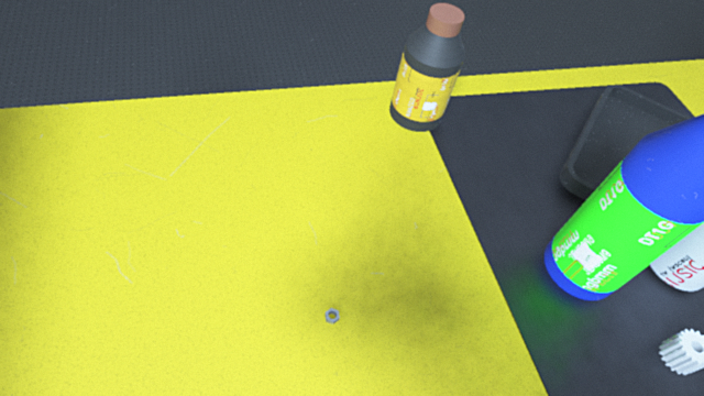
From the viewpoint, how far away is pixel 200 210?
15.66 inches

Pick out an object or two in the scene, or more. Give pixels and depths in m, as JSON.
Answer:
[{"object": "bottle", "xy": [633, 213], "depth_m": 0.316}, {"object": "gear", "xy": [684, 351], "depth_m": 0.353}, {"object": "nut", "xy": [334, 312], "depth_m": 0.357}]

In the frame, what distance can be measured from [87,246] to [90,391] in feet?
0.360

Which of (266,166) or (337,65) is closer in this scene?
(266,166)

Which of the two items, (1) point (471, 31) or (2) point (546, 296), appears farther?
(1) point (471, 31)

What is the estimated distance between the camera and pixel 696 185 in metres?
0.283

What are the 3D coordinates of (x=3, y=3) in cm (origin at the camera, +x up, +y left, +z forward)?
(66.2, 118.6, 163.4)

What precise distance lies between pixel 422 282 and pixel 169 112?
0.932 feet

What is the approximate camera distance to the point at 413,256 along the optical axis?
39.8cm

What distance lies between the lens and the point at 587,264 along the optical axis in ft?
1.196

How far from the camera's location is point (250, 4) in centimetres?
181.8

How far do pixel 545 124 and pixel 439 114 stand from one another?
129 millimetres

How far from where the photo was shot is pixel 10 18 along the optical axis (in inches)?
62.82

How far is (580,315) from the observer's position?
385mm

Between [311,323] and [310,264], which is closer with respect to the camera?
[311,323]

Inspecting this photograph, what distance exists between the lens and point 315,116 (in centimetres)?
48.1

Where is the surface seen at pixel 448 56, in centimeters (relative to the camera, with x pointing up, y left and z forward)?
(12.3, -8.4, 41.8)

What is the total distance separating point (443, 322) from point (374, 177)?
0.146 meters
